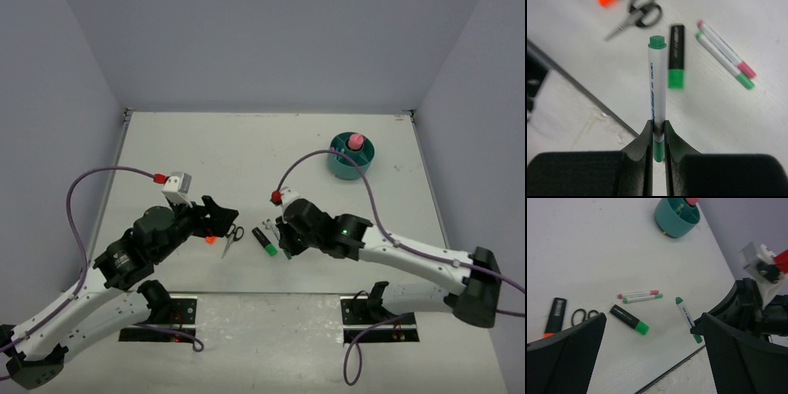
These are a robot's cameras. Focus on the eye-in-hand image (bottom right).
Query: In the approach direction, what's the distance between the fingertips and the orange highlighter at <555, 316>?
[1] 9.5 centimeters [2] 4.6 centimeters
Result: [1]
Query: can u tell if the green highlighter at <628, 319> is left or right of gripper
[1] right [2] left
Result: [2]
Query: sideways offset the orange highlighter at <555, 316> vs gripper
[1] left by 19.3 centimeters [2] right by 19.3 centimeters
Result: [1]
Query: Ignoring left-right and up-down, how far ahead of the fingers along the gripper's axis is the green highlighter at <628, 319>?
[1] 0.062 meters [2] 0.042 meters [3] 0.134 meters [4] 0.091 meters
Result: [3]
